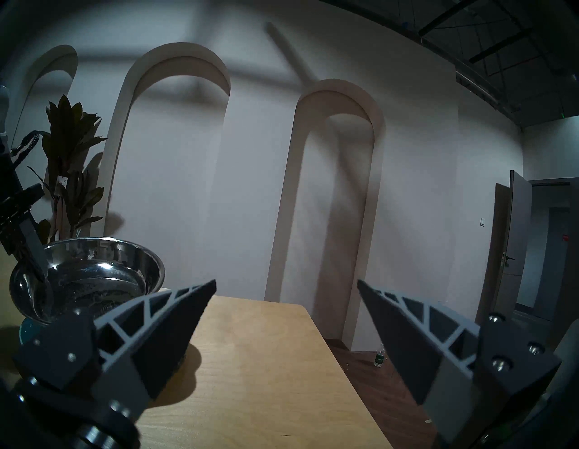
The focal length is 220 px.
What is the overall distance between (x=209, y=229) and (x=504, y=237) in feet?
11.47

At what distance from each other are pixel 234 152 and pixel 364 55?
144.3 centimetres

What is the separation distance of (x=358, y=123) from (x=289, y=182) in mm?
858

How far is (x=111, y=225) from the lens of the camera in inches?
60.38

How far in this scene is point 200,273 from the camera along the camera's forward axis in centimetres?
149.4

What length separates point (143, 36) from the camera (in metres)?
1.34

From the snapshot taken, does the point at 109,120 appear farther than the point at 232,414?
Yes

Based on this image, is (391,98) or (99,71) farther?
(391,98)

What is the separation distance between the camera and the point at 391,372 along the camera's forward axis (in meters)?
1.44

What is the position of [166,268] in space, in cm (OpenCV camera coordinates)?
(-91.9, 33.9, 162.2)

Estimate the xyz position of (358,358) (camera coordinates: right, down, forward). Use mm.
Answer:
(565, 1051, 1612)

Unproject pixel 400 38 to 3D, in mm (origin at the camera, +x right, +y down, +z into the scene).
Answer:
(1128, -1830, 1817)

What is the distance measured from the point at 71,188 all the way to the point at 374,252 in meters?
2.25

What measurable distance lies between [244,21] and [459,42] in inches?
131.32

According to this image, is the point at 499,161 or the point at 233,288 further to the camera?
the point at 499,161

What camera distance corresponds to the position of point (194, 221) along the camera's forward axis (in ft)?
5.42

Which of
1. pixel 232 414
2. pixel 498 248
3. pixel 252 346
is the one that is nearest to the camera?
pixel 232 414

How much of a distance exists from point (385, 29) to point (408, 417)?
3069mm

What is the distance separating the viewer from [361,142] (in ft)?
6.34

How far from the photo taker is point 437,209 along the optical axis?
74.99 inches

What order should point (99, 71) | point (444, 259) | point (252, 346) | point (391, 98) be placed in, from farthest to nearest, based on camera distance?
point (444, 259) > point (391, 98) > point (99, 71) > point (252, 346)

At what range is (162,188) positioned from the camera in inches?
63.10

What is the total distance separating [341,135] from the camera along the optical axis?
1.89m
